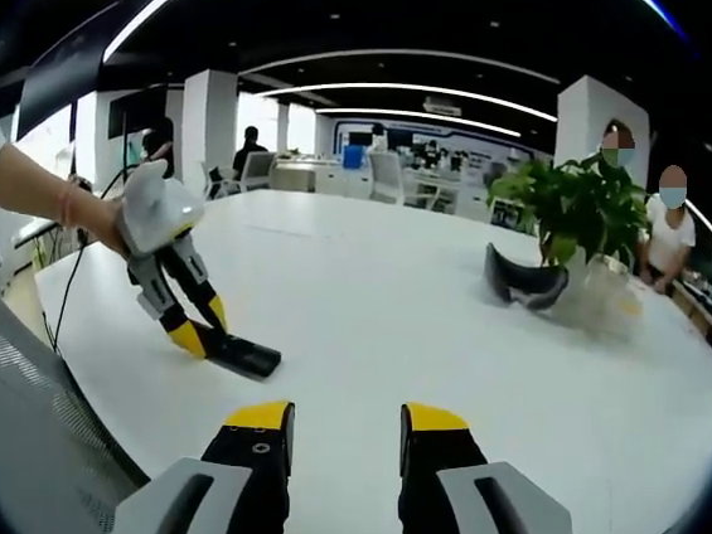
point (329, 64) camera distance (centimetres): 321.2
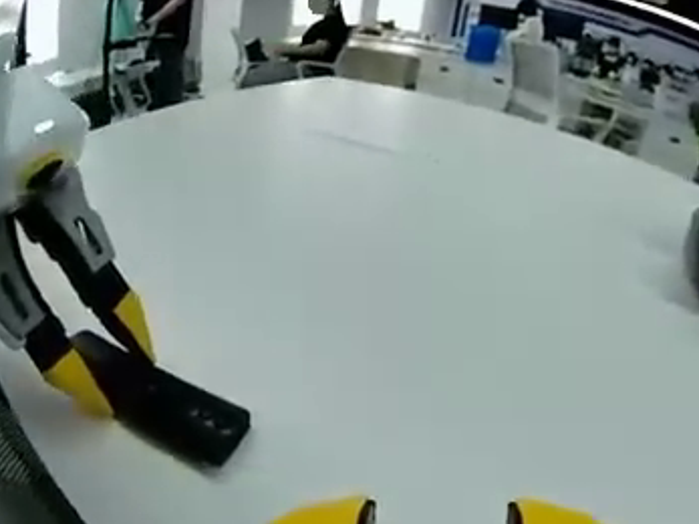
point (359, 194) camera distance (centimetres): 48.3
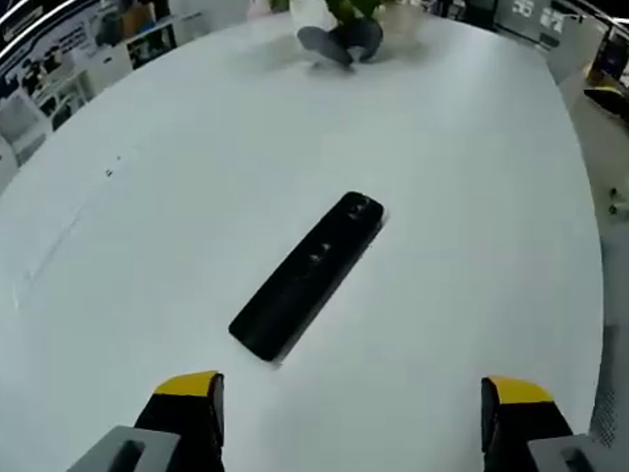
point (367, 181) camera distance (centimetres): 25.6
